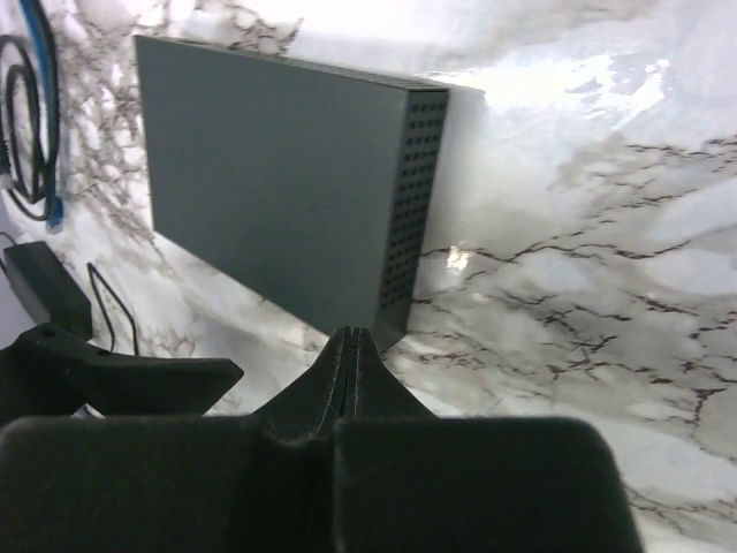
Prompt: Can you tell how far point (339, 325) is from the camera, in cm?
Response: ~17.9 centimetres

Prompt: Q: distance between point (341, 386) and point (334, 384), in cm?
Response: ~0.2 centimetres

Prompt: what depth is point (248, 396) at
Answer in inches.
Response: ~11.7 inches

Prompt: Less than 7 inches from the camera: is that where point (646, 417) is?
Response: Yes

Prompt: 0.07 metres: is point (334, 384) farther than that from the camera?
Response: Yes

